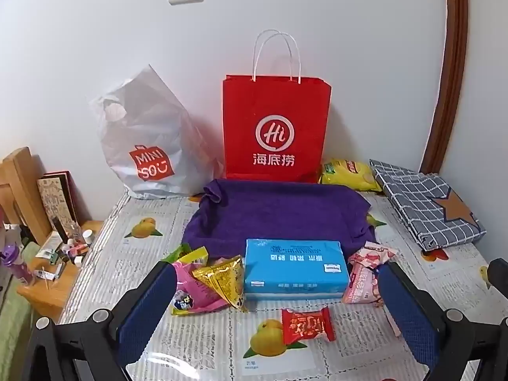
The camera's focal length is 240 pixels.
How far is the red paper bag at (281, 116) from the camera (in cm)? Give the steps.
Real size ≈ 22.4 cm
Opposite edges: (222, 114), (327, 118)
Size in the image = √((327 - 222)² + (118 - 114)²) = 105 px
Distance = focal length · real size / size in the image = 240 · 22.4 / 105 = 51.2 cm
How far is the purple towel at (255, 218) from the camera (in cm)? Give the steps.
Real size ≈ 34.9 cm
Opposite edges: (191, 218), (366, 218)
Size in the image = 366 - 191 = 175 px
Distance = focal length · real size / size in the image = 240 · 34.9 / 175 = 47.9 cm
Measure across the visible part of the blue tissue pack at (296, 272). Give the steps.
Real size ≈ 9.1 cm
Opposite edges: (296, 299), (297, 240)
Size in the image = √((297 - 296)² + (299 - 240)²) = 59 px
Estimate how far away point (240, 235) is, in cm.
46.2
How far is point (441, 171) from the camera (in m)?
0.711
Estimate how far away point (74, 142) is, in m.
0.550
